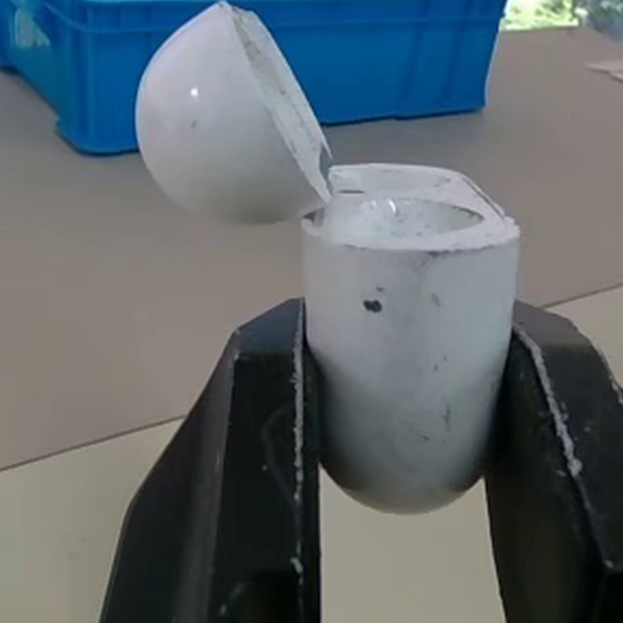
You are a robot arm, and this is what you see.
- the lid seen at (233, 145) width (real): 1.5cm
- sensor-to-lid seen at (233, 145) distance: 7.0cm
